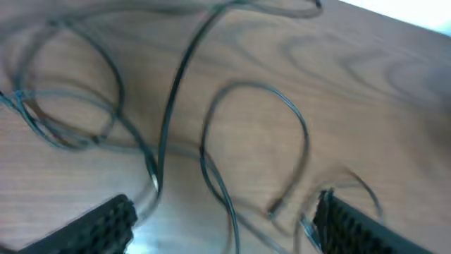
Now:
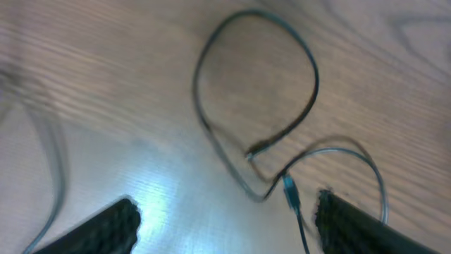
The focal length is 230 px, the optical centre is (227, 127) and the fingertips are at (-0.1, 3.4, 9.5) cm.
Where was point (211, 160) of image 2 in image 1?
[238, 235]
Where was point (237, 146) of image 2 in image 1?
[257, 211]
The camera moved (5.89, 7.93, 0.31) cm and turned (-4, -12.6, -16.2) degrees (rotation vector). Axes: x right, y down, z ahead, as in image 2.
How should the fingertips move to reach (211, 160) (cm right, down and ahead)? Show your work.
Same point in image 1: (238, 235)
Lens distortion: small
With the camera's turn undone = (238, 235) rotated by (4, 12.6, 16.2) degrees = (260, 224)
Disparity in y = 224 − 160 = 64 px
Pixels from centre = 224 − 127 = 97 px
Depth = (focal length × move down − pixels from centre × move ahead) ÷ disparity = (230 × 7.93 − 97 × 0.31) ÷ 64 = (1823.9 − 30.07) ÷ 64 = 1793.83 ÷ 64 = 28.0 cm
Right of the camera = (x − centre x) × depth ÷ focal length = (211 − 227) × 28.0 ÷ 230 = -1.9 cm
Down from the camera = (y − centre y) × depth ÷ focal length = (160 − 127) × 28.0 ÷ 230 = 4.0 cm
From the fingertips = (right, down, depth) − fingertips = (-1.9, 4.0, 28.0) − (-0.1, 3.4, 9.5) = (-1.8, 0.6, 18.5) cm
Would the fingertips close on that exact spot? no
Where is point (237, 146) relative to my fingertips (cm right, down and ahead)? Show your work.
Same point in image 1: (257, 211)
Lens distortion: small
With the camera's turn undone = (257, 211) rotated by (4, 12.6, 16.2) degrees = (285, 209)
Disparity in y = 209 − 146 = 63 px
Pixels from centre = 209 − 127 = 82 px
Depth = (focal length × move down − pixels from centre × move ahead) ÷ disparity = (230 × 7.93 − 82 × 0.31) ÷ 63 = (1823.9 − 25.42) ÷ 63 = 1798.48 ÷ 63 = 28.5 cm
Right of the camera = (x − centre x) × depth ÷ focal length = (237 − 227) × 28.5 ÷ 230 = 1.2 cm
Down from the camera = (y − centre y) × depth ÷ focal length = (146 − 127) × 28.5 ÷ 230 = 2.4 cm
From the fingertips = (right, down, depth) − fingertips = (1.2, 2.4, 28.5) − (-0.1, 3.4, 9.5) = (1.3, -1.0, 19.0) cm
Would the fingertips close on that exact spot? no
